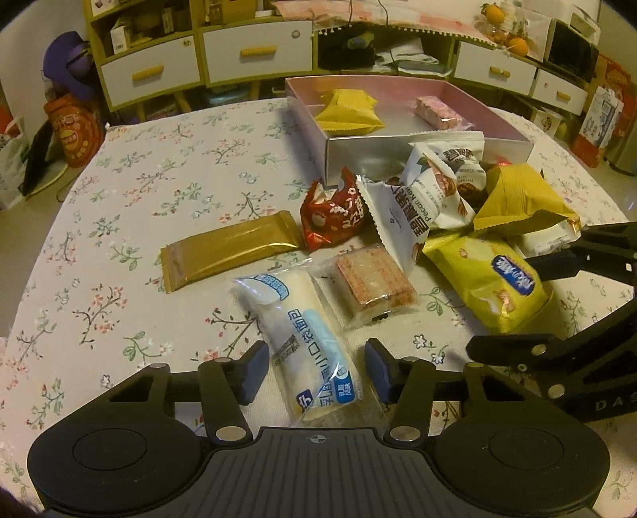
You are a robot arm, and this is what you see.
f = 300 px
**What's the depth of the surface at (458, 227) in this frame?
a. 31.3 cm b. 18.6 cm**
b. 18.6 cm

**35 cm — is the white-and-blue bread pack at pixel (303, 339) closer than that to the camera?
a. No b. Yes**
b. Yes

**Tell which is farther away: the pink box at pixel (398, 150) or the surface at (417, 246).
a. the pink box at pixel (398, 150) b. the surface at (417, 246)**
a. the pink box at pixel (398, 150)

**Along the camera's optical axis, how much farther is the surface at (233, 135) than the surface at (297, 409)?
a. 18.2 cm b. 32.9 cm c. 59.6 cm d. 10.0 cm**
a. 18.2 cm

**Next, the distance between the pink box at pixel (398, 150) and the white-and-blue bread pack at pixel (303, 339).
a. 8.5 cm b. 17.6 cm**
b. 17.6 cm

**camera to the surface at (377, 126) distance pls
a. 52.6 cm b. 26.7 cm**
b. 26.7 cm

